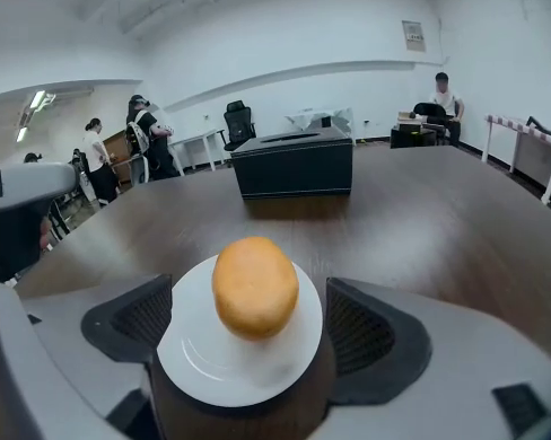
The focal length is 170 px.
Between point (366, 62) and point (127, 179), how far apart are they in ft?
21.93

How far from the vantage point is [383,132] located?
2966mm

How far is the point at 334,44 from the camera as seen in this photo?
2038 millimetres

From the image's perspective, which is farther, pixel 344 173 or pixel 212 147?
pixel 212 147

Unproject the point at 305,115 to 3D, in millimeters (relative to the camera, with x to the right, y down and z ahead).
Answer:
(434, -1354, 2029)

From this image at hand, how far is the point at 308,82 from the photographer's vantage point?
2.52 metres

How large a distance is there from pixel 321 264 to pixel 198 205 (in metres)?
0.28

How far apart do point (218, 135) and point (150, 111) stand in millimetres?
1716

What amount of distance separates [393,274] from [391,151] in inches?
16.04

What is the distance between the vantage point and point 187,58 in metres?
2.13

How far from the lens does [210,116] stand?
290.5 cm

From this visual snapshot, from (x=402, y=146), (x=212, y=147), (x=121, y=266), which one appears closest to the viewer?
(x=121, y=266)

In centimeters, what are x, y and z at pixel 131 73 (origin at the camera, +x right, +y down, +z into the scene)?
(-265.1, -273.5, 182.7)

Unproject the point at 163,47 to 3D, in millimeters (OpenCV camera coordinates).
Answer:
(-2107, -3387, 1914)

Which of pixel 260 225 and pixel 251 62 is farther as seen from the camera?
pixel 251 62

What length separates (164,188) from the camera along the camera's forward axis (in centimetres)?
49.5

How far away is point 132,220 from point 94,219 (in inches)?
9.73

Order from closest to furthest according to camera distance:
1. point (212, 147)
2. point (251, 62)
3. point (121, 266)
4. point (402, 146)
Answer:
1. point (121, 266)
2. point (402, 146)
3. point (251, 62)
4. point (212, 147)

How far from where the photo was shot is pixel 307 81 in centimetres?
250.6

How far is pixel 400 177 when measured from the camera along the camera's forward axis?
12.20 inches

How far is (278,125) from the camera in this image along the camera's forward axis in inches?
118.50

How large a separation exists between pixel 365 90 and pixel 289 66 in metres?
1.46

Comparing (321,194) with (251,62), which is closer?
(321,194)
